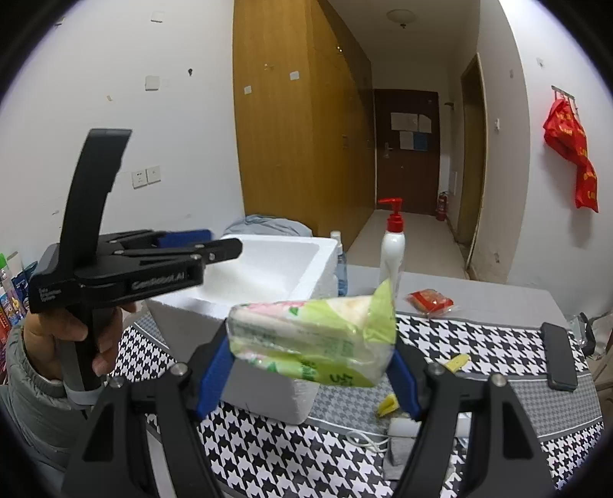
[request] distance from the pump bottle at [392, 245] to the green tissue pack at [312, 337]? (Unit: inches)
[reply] My estimate is 11.4 inches.
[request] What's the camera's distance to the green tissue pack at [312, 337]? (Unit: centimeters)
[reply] Somewhere near 9.5 centimeters.
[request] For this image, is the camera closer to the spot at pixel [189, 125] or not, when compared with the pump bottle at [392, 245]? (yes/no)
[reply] No.
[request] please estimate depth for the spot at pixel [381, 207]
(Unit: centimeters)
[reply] Estimated at 378.1 centimeters.
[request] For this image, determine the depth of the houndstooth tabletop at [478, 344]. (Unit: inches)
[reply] That's 11.6 inches.
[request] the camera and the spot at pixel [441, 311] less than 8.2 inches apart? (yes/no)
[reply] No.
